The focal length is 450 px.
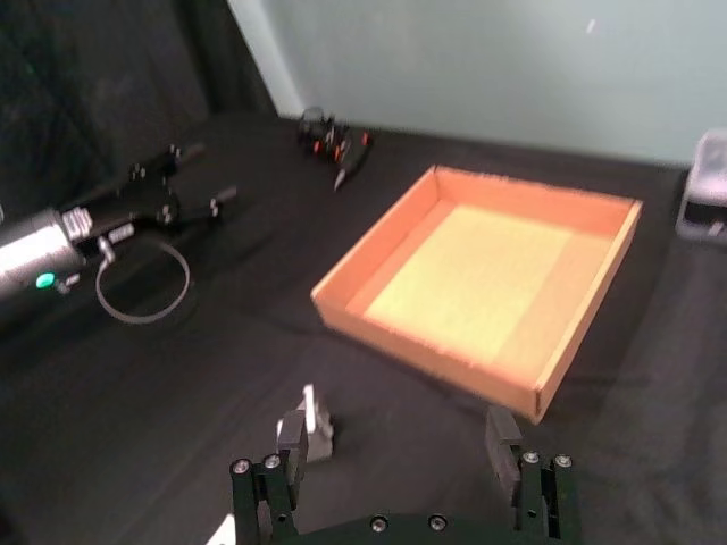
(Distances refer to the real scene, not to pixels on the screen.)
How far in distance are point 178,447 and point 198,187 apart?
0.425 m

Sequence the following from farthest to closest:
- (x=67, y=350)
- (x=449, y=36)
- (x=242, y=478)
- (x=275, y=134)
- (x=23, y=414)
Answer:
(x=449, y=36)
(x=275, y=134)
(x=67, y=350)
(x=23, y=414)
(x=242, y=478)

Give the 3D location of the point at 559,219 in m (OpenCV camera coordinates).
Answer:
(0.185, -0.050, 0.419)

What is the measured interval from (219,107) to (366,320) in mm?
835

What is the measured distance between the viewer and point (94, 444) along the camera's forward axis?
36.9 cm

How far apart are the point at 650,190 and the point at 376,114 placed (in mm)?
720

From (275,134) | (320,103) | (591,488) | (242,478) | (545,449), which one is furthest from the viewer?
(320,103)

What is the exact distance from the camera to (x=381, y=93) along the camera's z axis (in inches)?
39.07

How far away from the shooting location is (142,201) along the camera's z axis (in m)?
0.407

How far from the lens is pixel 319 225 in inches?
20.57

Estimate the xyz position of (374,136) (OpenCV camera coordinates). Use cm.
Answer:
(1.7, -19.7, 64.6)

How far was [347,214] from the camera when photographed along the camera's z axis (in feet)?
1.723

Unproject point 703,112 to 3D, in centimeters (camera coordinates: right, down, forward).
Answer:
(48.9, -23.0, 63.6)

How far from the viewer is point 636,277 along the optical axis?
0.363 metres

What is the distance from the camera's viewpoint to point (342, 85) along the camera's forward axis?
3.442 ft

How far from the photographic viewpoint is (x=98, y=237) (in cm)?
38.9

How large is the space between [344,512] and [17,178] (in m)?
0.830

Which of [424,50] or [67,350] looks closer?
[67,350]

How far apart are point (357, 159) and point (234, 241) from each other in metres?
0.191

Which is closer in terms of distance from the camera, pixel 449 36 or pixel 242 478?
pixel 242 478

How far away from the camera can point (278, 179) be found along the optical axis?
623 millimetres

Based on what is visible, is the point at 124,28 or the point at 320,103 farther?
the point at 320,103

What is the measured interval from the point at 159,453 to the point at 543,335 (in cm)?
31.1
